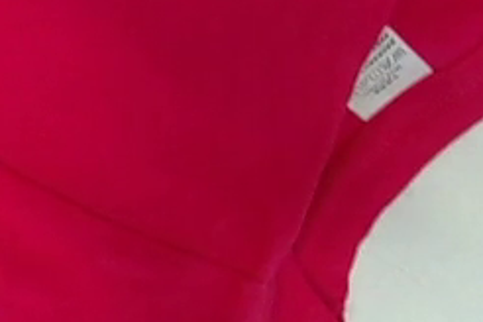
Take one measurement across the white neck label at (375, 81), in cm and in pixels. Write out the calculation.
True size ≈ 2.4 cm
Edge pixels: (348, 109), (410, 48)
Size in pixels = √((410 - 348)² + (109 - 48)²) = 87 px
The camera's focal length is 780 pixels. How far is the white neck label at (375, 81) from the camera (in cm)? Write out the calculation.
Distance from the camera = focal length · true size / size in pixels = 780 · 2.4 / 87 = 21.5 cm
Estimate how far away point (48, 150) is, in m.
0.22
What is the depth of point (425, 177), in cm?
25.0
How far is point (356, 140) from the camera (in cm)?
23.4
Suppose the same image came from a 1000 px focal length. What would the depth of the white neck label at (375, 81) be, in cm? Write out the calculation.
Distance from the camera = focal length · true size / size in pixels = 1000 · 2.4 / 87 = 27.6 cm
